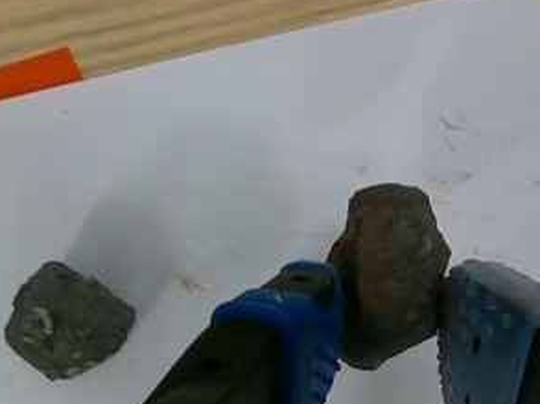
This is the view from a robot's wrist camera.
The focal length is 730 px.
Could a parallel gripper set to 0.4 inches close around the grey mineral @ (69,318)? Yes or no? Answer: No.
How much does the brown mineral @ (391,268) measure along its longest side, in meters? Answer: 0.033
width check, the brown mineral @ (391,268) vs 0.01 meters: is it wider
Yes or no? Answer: Yes.
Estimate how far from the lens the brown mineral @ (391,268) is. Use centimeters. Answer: 13.5
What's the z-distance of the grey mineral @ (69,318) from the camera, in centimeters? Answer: 13.5
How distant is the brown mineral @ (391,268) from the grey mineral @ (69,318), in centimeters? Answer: 6.1
